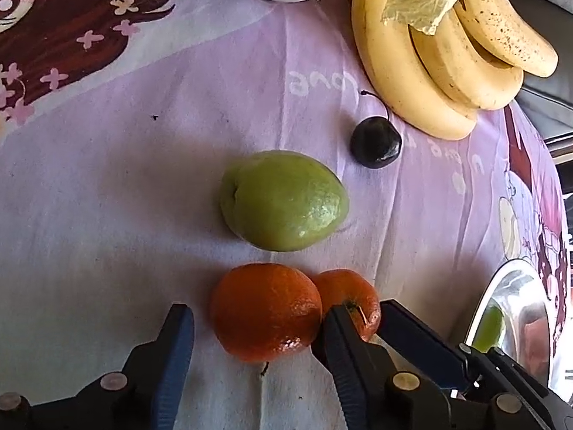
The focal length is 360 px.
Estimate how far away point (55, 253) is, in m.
0.11
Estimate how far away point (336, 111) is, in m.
0.18
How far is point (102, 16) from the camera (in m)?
0.13
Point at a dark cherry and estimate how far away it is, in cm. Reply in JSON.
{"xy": [376, 140], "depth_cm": 17.9}
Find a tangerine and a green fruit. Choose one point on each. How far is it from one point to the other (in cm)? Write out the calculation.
Tangerine: pixel (265, 310), depth ≈ 11.4 cm
Green fruit: pixel (279, 198), depth ≈ 12.3 cm
Offset across the image ≈ 3.7 cm
Depth offset = 12.3 − 11.4 = 0.9 cm
Total distance = √(offset across the image² + depth offset²) = √(3.7² + 0.9²) = 3.8 cm
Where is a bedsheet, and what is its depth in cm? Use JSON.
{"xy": [24, 93], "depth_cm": 10.9}
